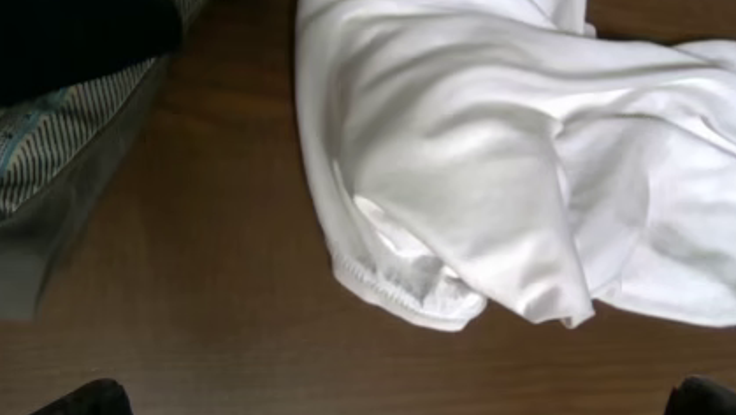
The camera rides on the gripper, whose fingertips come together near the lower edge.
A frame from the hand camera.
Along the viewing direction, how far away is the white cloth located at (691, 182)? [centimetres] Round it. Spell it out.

thirty-seven centimetres

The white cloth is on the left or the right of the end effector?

right

